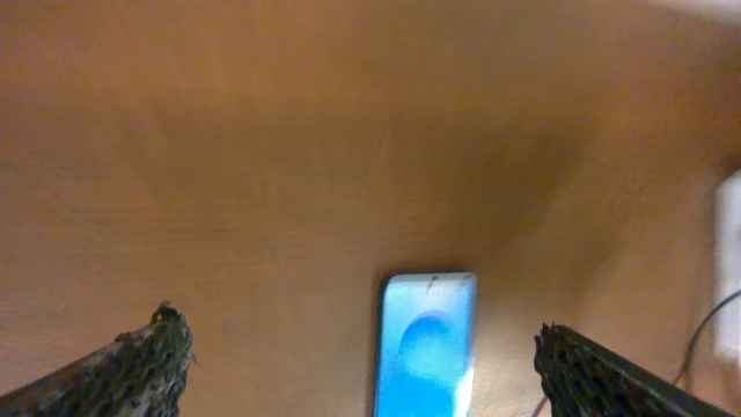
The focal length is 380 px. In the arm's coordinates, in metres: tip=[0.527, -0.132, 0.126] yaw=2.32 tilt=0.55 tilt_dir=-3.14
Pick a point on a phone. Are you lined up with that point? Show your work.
Phone: at (428, 300)
Spot straight below the gripper: (277, 251)
Error right in the picture ~ 0.101 m
Error up in the picture ~ -0.038 m
Picture right, in the arm's axes = (cos(yaw), sin(yaw)) = (cos(2.32), sin(2.32)) = (-0.681, 0.732)
Picture up, in the arm's axes = (-sin(yaw), cos(yaw)) = (-0.732, -0.681)
Move = error right * picture right + error up * picture up = 0.101 * (-0.681, 0.732) + (-0.038) * (-0.732, -0.681) = (-0.041, 0.100) m
Target = tip + move = (0.527, -0.132) + (-0.041, 0.100) = (0.486, -0.032) m
Length of the move = sqrt((-0.041)**2 + 0.100**2) = 0.108 m
Lined up (within 0.02 m)? 0.108 >= 0.02, so no
